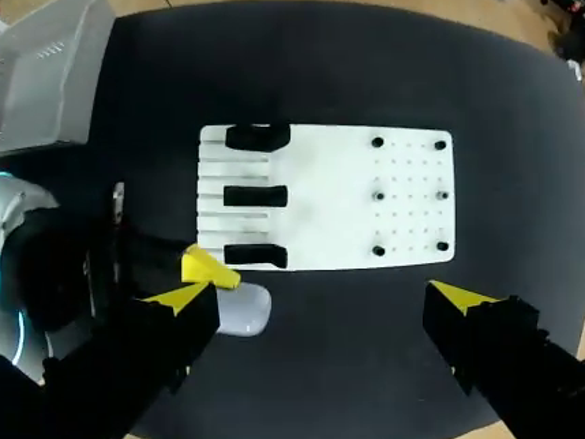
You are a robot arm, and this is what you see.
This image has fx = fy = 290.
The estimated depth of the spot at pixel (222, 282) from the camera is 17 centimetres.
The estimated depth of the spot at pixel (153, 97) from the camera is 31 centimetres.
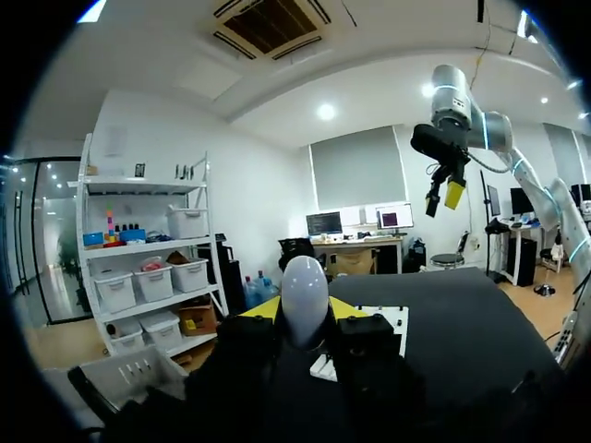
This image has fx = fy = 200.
The estimated depth of the spot at pixel (169, 281) from the camera is 112 centimetres.
The estimated depth of the spot at pixel (313, 153) from the camera is 343 centimetres.
